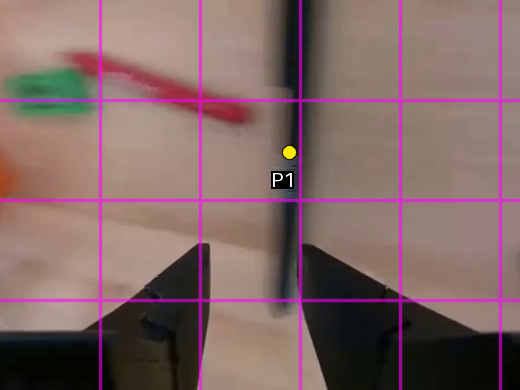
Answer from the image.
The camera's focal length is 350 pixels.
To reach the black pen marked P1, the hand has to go right.
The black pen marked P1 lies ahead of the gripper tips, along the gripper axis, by 4 cm.
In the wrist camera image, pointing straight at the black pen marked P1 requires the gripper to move up.
